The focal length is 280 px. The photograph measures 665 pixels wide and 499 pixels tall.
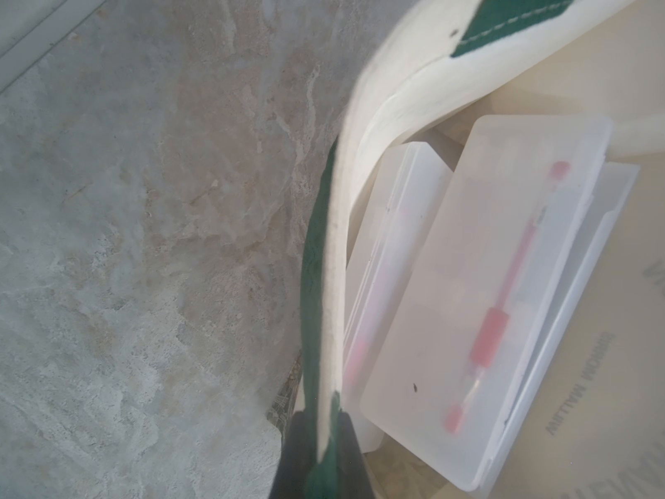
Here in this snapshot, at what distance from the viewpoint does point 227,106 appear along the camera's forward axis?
0.868 ft

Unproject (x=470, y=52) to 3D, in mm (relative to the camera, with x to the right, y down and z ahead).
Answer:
(48, -64, 102)

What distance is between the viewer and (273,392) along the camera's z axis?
0.907 feet

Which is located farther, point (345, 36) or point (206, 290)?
point (345, 36)

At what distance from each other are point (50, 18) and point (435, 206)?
35.7 centimetres

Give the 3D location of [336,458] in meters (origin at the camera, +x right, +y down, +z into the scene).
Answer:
(0.001, 0.048, 0.067)

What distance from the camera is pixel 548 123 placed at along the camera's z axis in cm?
15.2

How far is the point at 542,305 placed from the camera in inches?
5.55

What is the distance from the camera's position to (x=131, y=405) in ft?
0.82

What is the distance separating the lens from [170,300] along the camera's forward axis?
0.842 ft

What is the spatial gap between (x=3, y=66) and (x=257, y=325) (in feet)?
0.99

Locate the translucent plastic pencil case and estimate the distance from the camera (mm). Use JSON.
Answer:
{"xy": [429, 324], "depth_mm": 161}

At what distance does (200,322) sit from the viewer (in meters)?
0.26

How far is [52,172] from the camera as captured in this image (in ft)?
0.78

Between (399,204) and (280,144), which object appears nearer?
(399,204)

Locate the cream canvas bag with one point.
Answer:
(390, 100)

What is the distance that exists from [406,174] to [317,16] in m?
0.21

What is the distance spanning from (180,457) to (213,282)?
163mm

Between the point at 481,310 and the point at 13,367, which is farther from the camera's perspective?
the point at 13,367
